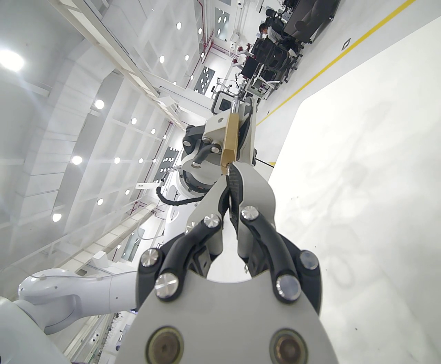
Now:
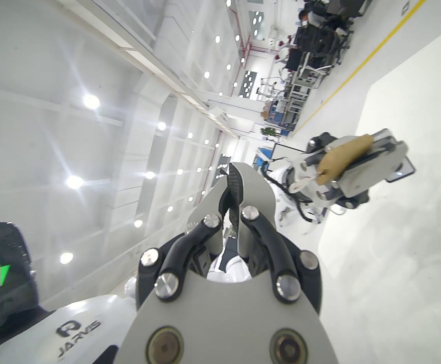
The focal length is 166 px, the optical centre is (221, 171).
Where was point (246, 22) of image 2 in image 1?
[211, 18]
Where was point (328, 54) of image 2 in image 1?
[279, 71]
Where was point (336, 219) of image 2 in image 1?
hidden
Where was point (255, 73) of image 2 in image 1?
[213, 72]
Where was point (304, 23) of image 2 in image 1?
[263, 36]
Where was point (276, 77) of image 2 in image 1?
[232, 80]
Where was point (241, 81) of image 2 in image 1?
[198, 76]
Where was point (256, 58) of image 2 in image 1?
[215, 56]
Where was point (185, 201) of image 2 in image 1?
[120, 195]
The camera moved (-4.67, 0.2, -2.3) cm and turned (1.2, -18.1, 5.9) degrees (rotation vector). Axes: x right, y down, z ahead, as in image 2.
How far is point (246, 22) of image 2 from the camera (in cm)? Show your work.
Match in image 1: (211, 18)
Lens distortion: too large to triangulate
Estimated depth ≈ 646.5 cm
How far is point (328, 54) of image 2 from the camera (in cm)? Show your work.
Match in image 1: (279, 71)
Lens distortion: too large to triangulate
Estimated depth ≈ 353.5 cm
